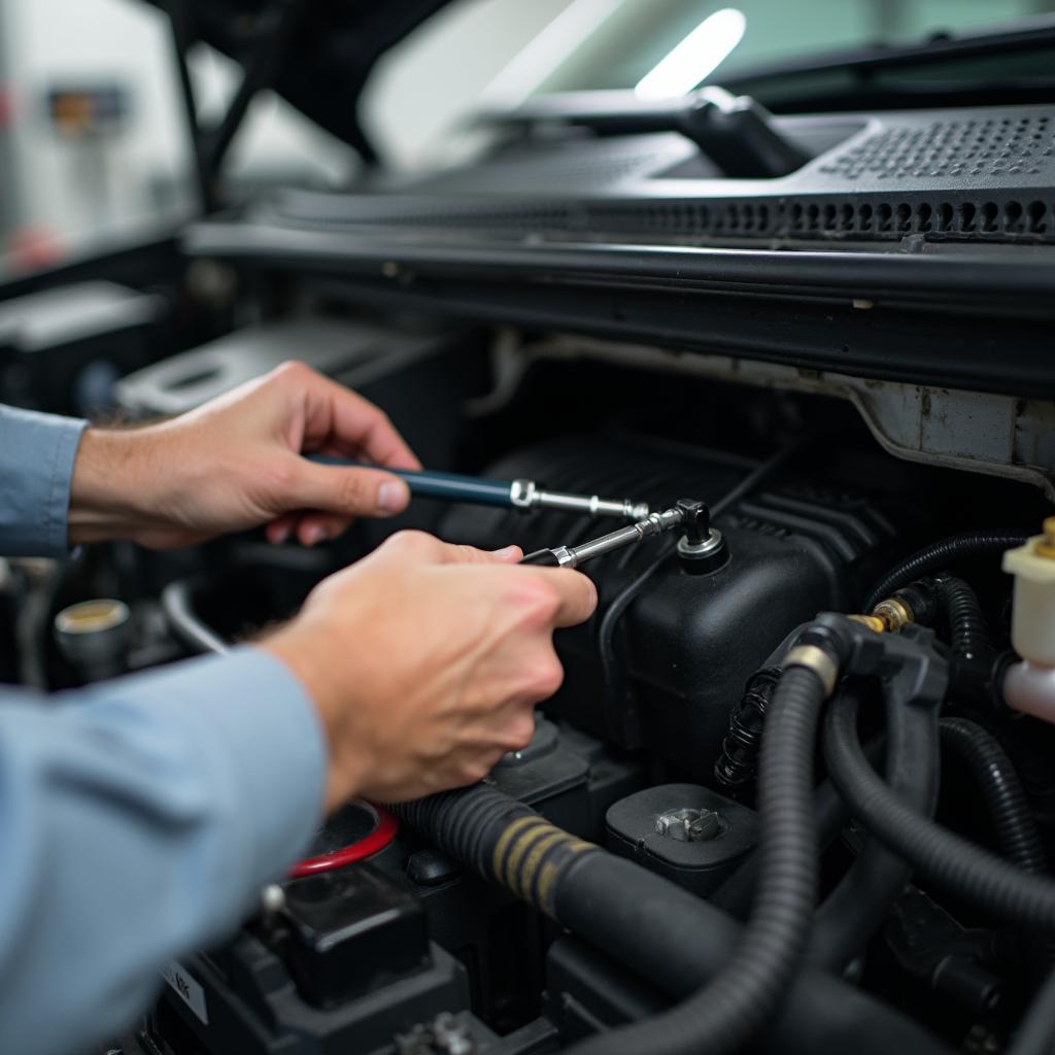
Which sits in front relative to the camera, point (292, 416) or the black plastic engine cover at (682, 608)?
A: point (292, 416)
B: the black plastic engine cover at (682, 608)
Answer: B
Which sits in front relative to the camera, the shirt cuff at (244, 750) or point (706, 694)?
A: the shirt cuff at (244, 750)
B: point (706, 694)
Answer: A
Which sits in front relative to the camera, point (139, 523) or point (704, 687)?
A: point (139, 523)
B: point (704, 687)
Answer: B
